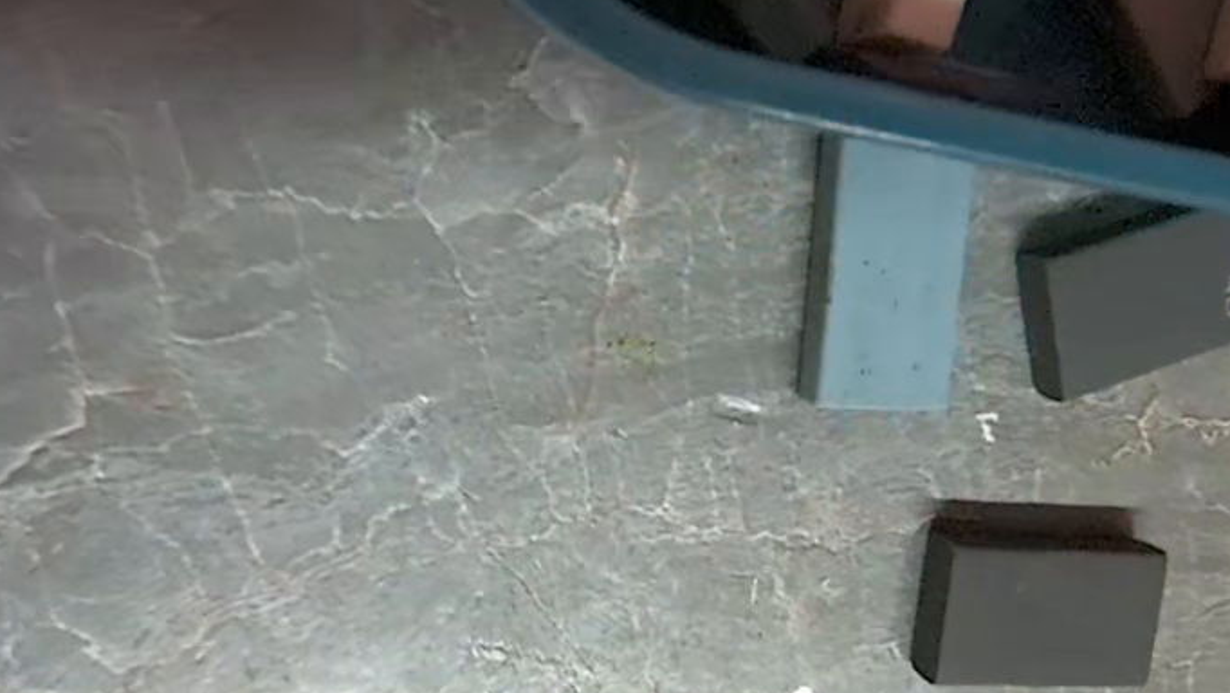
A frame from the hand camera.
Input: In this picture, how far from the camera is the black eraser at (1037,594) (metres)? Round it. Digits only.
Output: 0.22
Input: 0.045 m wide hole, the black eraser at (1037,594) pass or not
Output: Yes
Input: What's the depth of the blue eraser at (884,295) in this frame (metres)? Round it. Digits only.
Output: 0.20
